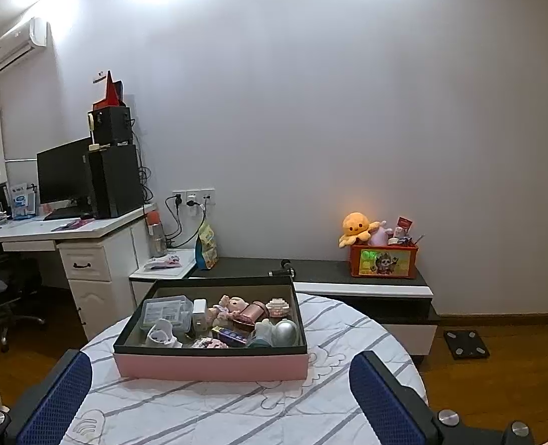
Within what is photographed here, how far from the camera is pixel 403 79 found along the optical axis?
139.6 cm

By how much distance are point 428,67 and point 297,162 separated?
92.8 centimetres

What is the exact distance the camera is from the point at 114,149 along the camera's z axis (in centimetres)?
141.6

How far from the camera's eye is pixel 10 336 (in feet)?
4.697

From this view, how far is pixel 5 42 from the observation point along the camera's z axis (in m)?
1.396

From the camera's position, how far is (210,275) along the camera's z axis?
1509mm

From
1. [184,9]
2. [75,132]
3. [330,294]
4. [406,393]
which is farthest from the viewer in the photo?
[75,132]

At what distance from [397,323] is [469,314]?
0.772m

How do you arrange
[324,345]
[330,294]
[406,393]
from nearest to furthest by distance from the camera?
[406,393], [324,345], [330,294]

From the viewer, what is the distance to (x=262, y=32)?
1.429 metres

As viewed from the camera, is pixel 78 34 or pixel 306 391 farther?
pixel 78 34

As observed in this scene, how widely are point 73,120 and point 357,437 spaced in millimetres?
2195

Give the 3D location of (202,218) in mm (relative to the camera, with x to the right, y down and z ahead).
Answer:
(-397, -25, 1704)

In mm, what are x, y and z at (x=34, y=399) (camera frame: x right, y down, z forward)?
(-67, 49, 57)

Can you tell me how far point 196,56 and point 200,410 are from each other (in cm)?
167.9

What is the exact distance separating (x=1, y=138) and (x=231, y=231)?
215.3 centimetres

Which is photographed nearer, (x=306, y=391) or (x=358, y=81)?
(x=306, y=391)

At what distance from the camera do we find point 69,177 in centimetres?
159.1

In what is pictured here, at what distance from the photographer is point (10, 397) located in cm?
94.8

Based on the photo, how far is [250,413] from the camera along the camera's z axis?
33.5 cm

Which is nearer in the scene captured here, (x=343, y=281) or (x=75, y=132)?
(x=343, y=281)

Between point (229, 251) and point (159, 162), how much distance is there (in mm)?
659

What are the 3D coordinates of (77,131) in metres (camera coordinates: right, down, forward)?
(-1.251, -0.657, 1.691)
